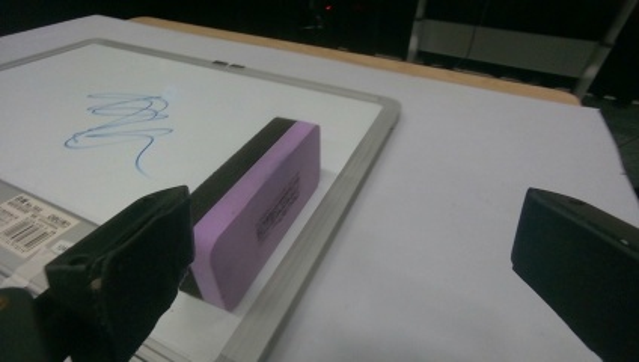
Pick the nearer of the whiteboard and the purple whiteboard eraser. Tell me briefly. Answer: The purple whiteboard eraser, by the look of it.
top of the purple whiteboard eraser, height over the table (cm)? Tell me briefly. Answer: Its top is 5.4 cm up.
